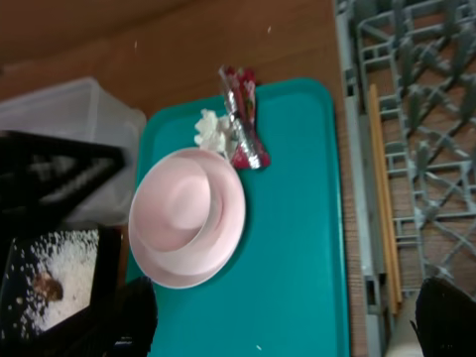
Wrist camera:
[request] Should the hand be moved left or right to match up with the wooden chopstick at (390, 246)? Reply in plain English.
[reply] The wooden chopstick at (390, 246) lies to the gripper's right.
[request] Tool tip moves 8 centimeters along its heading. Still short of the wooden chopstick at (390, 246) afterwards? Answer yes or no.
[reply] yes
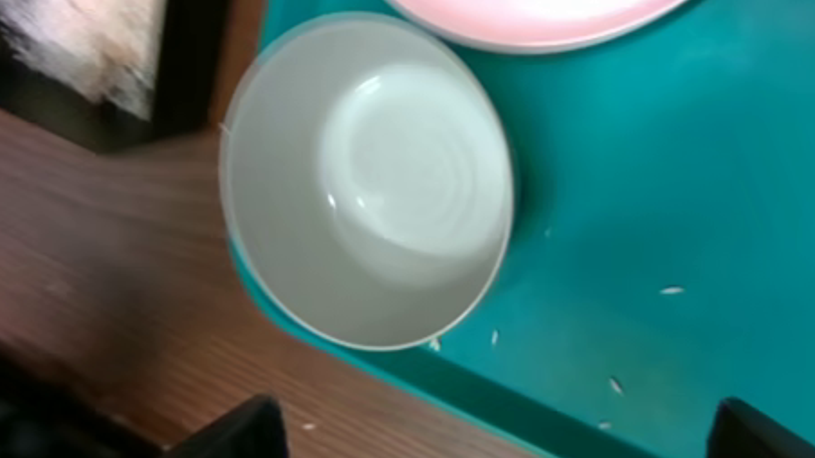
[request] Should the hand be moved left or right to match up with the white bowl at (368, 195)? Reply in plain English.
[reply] The white bowl at (368, 195) lies to the gripper's left.
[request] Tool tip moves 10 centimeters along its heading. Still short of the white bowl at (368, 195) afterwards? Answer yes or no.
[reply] yes
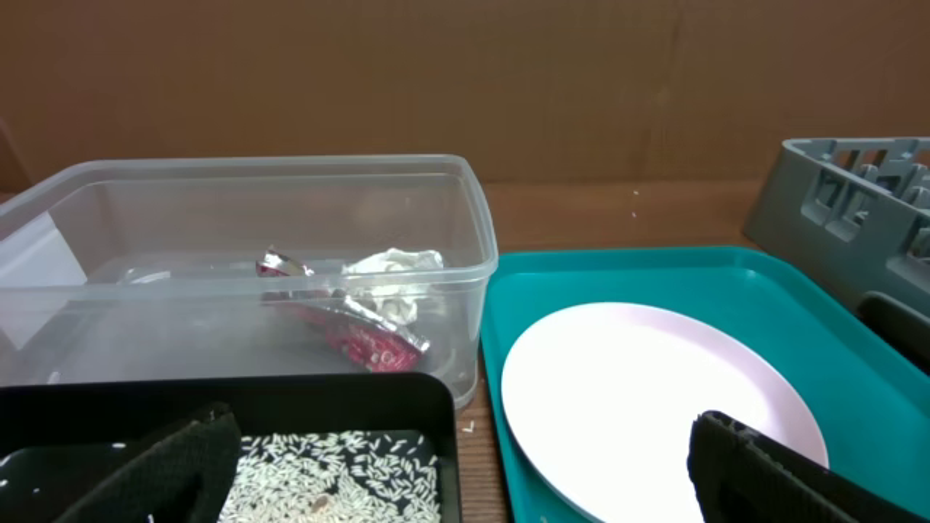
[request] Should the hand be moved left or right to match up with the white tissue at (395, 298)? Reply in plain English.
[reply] The white tissue at (395, 298) lies to the gripper's left.
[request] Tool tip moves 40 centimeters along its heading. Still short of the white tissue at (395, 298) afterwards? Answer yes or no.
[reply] no
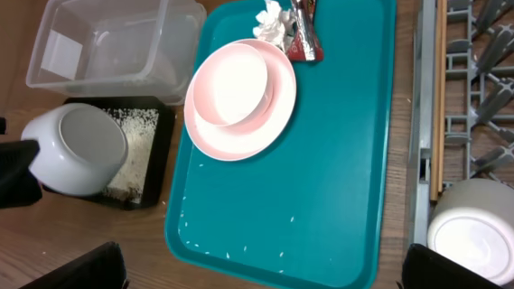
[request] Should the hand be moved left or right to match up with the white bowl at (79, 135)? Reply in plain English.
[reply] The white bowl at (79, 135) lies to the gripper's left.
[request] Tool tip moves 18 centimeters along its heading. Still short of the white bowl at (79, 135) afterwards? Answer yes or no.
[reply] yes
